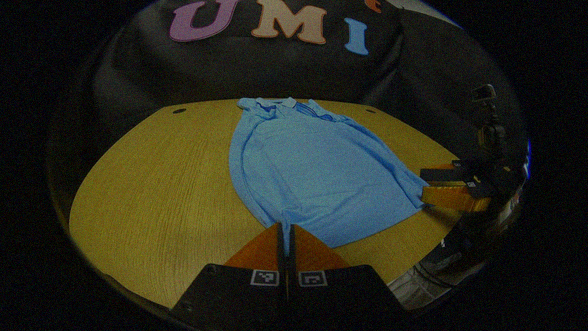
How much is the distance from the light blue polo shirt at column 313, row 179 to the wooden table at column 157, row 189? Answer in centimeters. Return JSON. {"result_cm": 21.1}
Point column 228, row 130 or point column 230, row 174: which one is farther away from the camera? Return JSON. {"result": "point column 228, row 130"}
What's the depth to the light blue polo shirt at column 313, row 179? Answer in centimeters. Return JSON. {"result_cm": 21.1}
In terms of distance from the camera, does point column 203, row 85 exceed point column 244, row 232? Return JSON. {"result": true}
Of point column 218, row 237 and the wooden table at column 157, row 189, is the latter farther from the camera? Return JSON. {"result": true}
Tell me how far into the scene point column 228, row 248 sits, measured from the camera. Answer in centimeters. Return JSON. {"result_cm": 11.9}
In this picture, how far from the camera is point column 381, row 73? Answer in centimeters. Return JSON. {"result_cm": 68.0}
